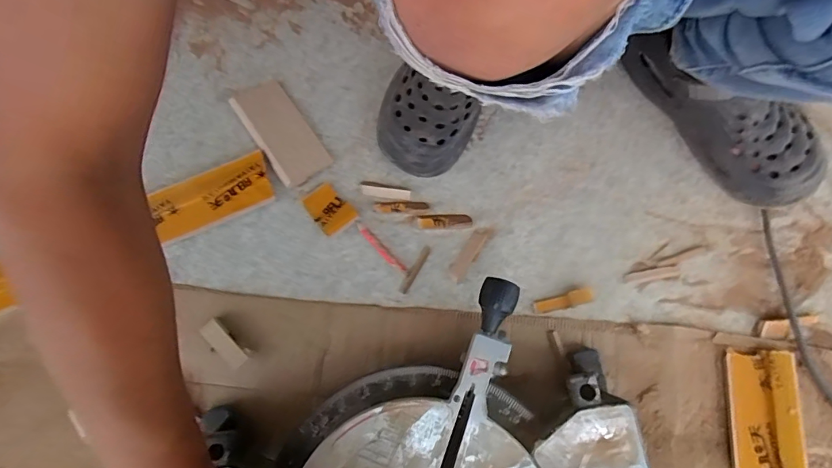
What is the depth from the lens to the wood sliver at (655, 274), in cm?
56.2
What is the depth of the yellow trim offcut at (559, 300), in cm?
55.1
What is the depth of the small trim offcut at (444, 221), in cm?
58.0
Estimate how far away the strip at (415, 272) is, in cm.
57.1
